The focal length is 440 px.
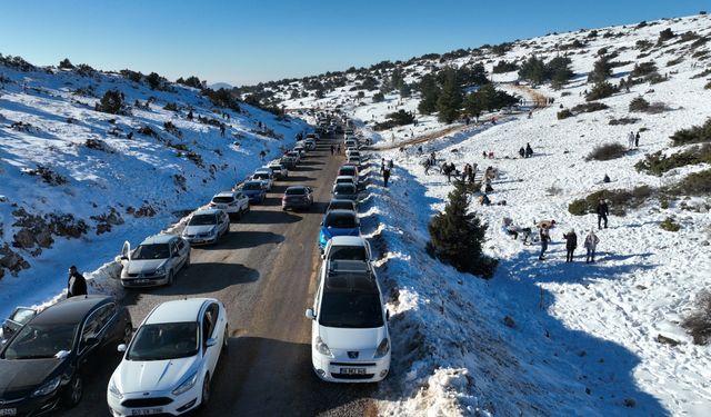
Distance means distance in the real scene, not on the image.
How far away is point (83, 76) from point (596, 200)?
190ft

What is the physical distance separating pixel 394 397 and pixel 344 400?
0.97m

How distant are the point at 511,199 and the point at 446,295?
17.5m

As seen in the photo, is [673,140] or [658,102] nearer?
[673,140]

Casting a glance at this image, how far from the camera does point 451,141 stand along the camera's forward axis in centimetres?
5356

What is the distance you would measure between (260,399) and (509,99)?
69.9 metres

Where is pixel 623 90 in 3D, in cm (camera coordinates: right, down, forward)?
(3599, -1580, 5959)

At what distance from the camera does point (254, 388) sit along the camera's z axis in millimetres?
9023

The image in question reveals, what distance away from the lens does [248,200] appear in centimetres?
2614

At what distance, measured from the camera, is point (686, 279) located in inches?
658

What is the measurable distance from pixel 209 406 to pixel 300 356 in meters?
2.41

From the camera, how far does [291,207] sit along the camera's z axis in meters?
25.8

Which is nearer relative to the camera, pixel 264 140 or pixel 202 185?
pixel 202 185

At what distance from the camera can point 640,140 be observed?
3656 cm

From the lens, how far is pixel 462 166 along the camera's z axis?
140 feet

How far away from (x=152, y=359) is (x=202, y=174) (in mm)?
26697

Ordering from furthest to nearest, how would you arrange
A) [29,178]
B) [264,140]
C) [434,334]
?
[264,140], [29,178], [434,334]

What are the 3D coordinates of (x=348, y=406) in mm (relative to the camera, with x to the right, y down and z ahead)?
(-137, 3753, 8430)

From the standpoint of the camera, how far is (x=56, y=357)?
27.6 feet

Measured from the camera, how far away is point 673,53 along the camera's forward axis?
2950 inches

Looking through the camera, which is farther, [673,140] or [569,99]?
[569,99]

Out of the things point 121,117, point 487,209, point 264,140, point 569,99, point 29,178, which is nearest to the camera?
point 29,178

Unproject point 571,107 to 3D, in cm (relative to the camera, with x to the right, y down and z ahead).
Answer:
(2876, -1346, 5912)
